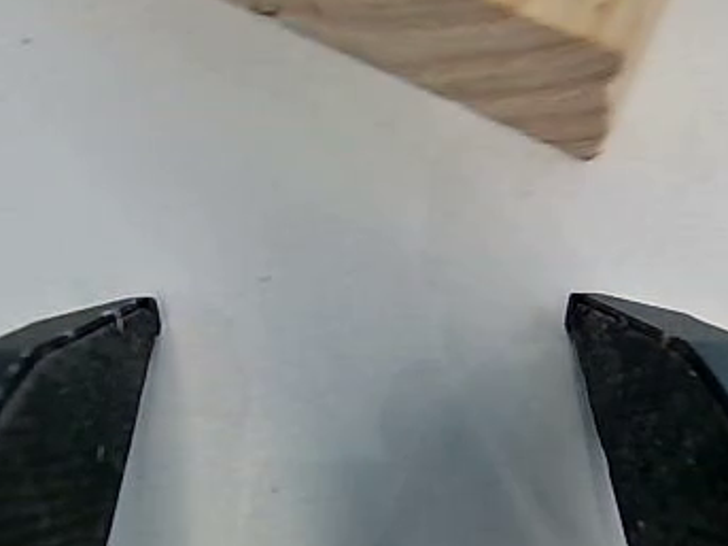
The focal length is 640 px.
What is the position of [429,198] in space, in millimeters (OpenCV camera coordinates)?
(11, -13, 111)

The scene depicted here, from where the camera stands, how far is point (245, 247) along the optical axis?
0.11 metres

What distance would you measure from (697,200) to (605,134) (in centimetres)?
1.9

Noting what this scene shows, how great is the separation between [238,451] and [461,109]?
0.07 meters

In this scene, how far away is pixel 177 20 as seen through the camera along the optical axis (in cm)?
12.6

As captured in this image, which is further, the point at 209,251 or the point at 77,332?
the point at 209,251

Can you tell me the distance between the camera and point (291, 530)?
0.300ft

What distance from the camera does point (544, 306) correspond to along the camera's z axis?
4.09 inches

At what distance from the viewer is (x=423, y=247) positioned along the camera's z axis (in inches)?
4.25

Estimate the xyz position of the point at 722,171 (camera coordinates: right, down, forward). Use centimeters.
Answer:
(6.1, -1.7, 11.2)

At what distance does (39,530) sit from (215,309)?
44 mm

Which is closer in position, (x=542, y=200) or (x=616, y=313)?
(x=616, y=313)

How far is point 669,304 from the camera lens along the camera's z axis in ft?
0.34

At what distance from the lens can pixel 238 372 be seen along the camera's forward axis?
0.10 meters

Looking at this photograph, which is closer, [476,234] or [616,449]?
[616,449]

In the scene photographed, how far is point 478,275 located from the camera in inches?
4.17

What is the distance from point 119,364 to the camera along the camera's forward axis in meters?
0.09

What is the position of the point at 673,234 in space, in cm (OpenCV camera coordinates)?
(5.1, -0.6, 10.8)

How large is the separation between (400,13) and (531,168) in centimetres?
3.4

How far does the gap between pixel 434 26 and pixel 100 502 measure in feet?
0.28

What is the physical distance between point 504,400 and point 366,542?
1.16 inches
